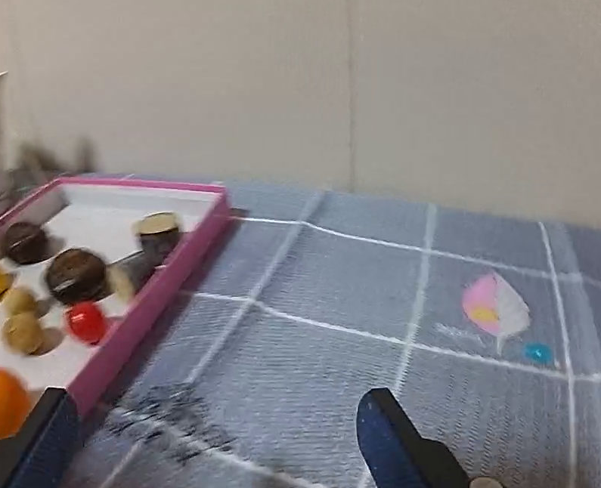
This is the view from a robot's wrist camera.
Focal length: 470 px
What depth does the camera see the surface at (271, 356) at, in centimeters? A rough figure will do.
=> About 27 cm.
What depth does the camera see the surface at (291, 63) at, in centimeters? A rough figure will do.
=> About 39 cm.
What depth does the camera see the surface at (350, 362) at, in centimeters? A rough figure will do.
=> About 27 cm.
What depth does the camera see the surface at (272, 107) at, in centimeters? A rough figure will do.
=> About 42 cm.
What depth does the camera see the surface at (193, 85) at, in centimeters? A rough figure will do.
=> About 43 cm.
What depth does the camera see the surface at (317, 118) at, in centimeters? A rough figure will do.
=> About 41 cm.
